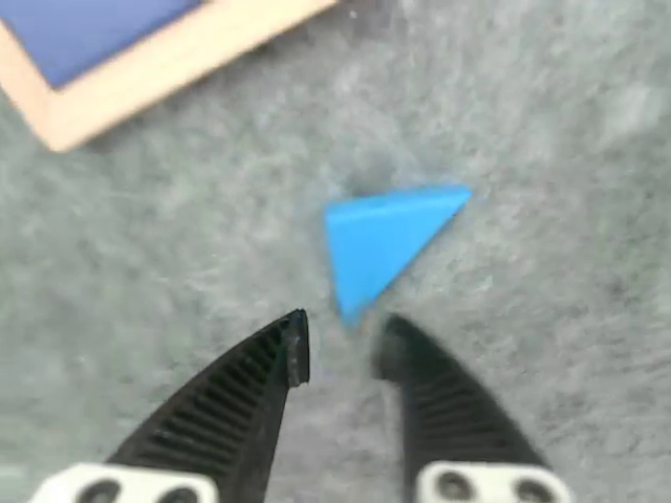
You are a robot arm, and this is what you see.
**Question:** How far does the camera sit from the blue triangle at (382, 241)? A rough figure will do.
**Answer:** 0.12 m.

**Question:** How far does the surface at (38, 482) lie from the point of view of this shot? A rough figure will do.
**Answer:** 0.17 m.

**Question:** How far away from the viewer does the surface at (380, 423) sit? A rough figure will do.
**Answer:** 0.16 m.

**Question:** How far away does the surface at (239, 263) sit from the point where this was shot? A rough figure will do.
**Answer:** 0.13 m.

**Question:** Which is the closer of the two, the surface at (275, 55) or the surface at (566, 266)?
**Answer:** The surface at (275, 55).

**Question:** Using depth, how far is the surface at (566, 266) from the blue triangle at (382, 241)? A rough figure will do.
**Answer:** 0.05 m.

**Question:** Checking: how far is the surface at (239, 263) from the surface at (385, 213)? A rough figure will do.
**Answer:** 0.04 m.

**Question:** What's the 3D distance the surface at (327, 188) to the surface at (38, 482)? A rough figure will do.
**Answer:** 0.16 m.

